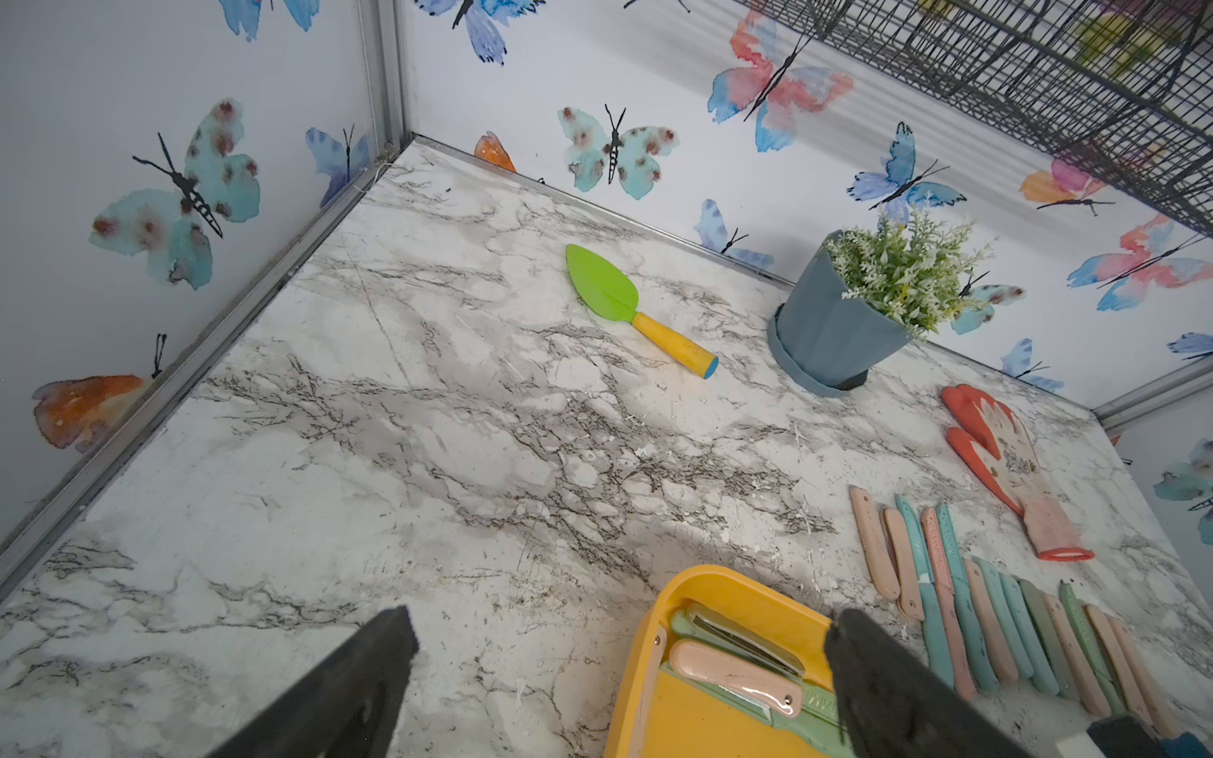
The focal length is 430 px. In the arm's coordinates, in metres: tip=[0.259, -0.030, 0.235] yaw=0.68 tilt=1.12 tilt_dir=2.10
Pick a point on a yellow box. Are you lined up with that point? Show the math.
Yellow box: at (697, 727)
Spot straight below the gripper: (504, 684)
Offset right in the picture: about 0.130 m
Offset up in the picture: about -0.021 m
Picture right, in the arm's axes = (cos(yaw), sin(yaw)) = (cos(0.68), sin(0.68)) = (0.778, 0.629)
Picture up, in the arm's axes = (-sin(yaw), cos(yaw)) = (-0.629, 0.778)
Move = offset right * picture right + offset up * picture up = 0.130 * (0.778, 0.629) + (-0.021) * (-0.629, 0.778) = (0.114, 0.065) m
New position = tip + move = (0.259, -0.030) + (0.114, 0.065) = (0.373, 0.035) m
Length of the move = sqrt(0.114^2 + 0.065^2) = 0.131 m
Lined up (within 0.02 m)? 0.131 >= 0.02, so no
